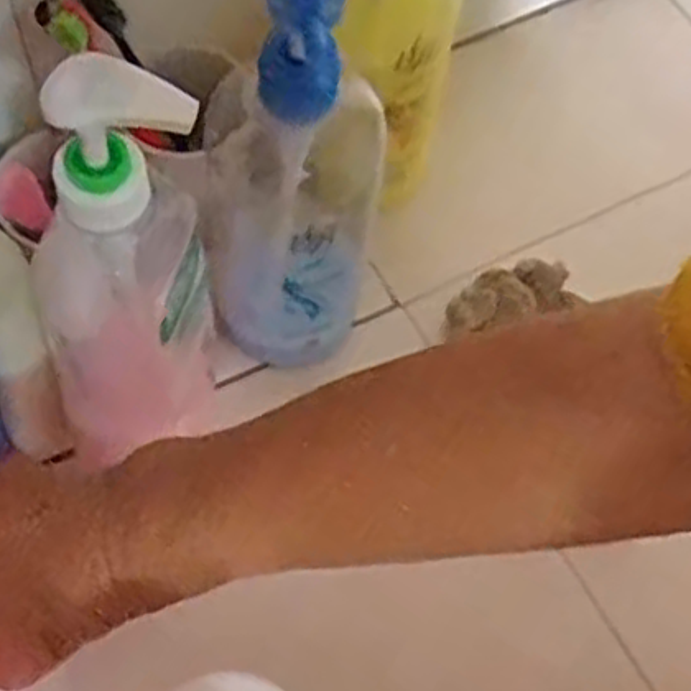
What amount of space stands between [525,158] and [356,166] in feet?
0.870

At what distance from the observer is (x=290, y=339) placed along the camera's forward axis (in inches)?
23.63

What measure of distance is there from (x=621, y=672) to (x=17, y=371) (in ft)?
1.162

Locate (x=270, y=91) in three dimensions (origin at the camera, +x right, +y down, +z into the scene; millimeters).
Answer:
(-32, -109, 462)

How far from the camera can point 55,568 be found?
14.80 inches

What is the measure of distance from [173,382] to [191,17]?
21.5cm

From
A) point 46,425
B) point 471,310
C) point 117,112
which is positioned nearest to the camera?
point 117,112

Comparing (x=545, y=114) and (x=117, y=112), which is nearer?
(x=117, y=112)

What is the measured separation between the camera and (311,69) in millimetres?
449

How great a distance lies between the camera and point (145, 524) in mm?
373

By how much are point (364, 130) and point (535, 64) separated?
0.880ft

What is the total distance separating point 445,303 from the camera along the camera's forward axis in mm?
645

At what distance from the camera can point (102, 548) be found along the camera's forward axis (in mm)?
373

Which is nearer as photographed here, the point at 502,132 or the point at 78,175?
the point at 78,175

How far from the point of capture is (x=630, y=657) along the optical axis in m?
0.572

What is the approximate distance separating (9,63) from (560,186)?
0.390 metres

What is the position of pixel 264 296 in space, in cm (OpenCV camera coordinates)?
(-4.5, -2.6, 57.9)

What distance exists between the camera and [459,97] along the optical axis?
0.740m

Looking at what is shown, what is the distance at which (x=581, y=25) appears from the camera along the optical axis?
73.0 centimetres

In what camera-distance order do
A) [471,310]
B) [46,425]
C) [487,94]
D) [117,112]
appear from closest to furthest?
1. [117,112]
2. [46,425]
3. [471,310]
4. [487,94]

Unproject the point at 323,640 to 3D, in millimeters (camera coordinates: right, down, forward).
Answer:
(-12, 162, 572)

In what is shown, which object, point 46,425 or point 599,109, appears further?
point 599,109

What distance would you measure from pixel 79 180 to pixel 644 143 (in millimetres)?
470
